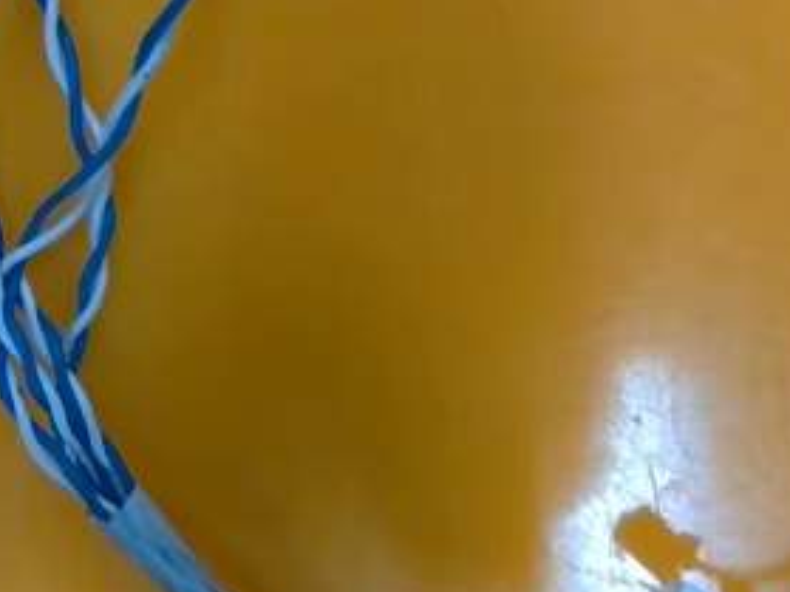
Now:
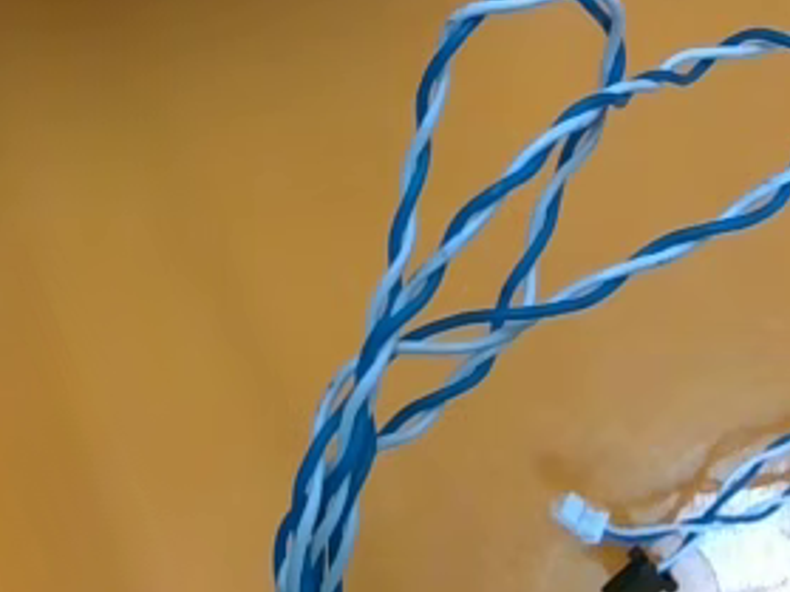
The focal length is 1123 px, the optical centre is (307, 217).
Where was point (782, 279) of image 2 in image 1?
out of view
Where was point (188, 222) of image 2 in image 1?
[42, 127]
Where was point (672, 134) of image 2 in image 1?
out of view
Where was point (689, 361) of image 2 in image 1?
out of view
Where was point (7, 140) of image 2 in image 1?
out of view
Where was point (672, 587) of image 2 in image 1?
out of view
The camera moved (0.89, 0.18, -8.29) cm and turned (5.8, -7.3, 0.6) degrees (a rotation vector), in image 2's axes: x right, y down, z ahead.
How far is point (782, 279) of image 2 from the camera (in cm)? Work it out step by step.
In image 1: out of view, so can't triangulate
Depth ≈ 18.4 cm
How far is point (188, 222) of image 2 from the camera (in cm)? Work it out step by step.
In image 1: (42, 127)
Lens distortion: small
Without the rotation = (42, 127) rotated by (-5.8, 7.3, -0.6) degrees = (190, 244)
Disparity in y = 244 - 222 = 22 px
Pixels from centre = 244 - 217 = 27 px
Depth = (focal length × move down - pixels from centre × move ahead) / disparity = (1123 × 0.18 - 27 × (-8.29)) / 22 = (202.14 - (-223.83)) / 22 = 425.97 / 22 = 19.4 cm
